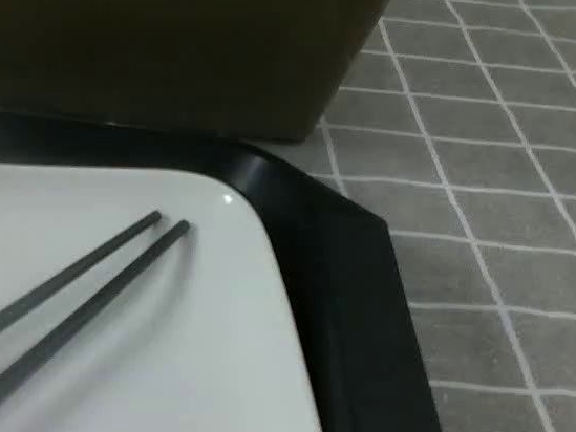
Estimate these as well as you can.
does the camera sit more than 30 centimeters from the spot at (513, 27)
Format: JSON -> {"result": true}
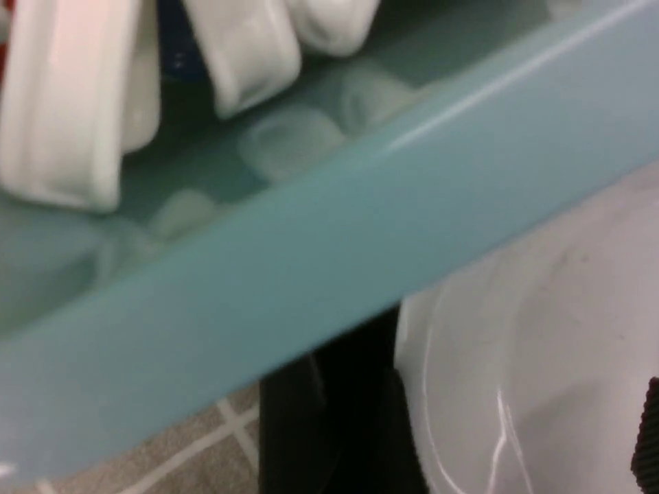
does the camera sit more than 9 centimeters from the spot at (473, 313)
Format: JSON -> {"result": true}
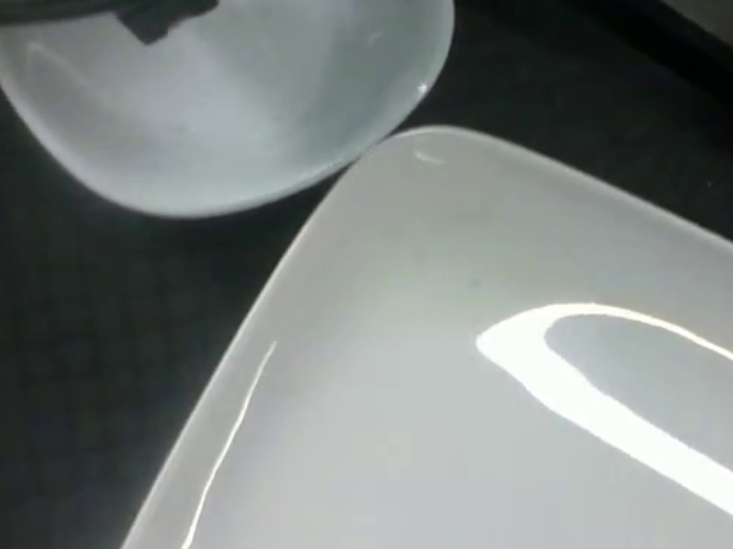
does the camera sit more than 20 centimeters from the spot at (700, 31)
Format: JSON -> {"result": true}
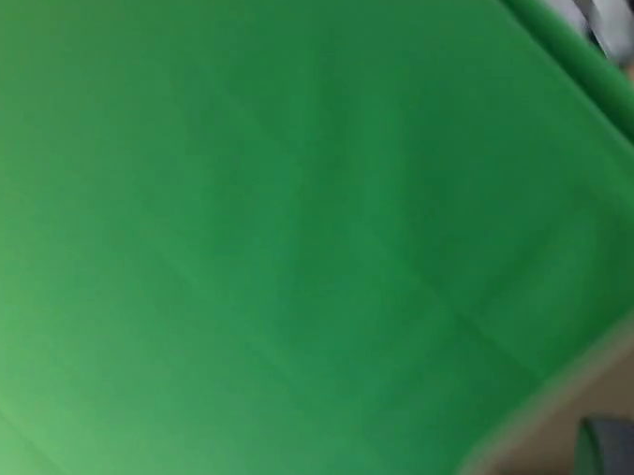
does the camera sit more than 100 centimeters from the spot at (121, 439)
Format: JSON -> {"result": false}
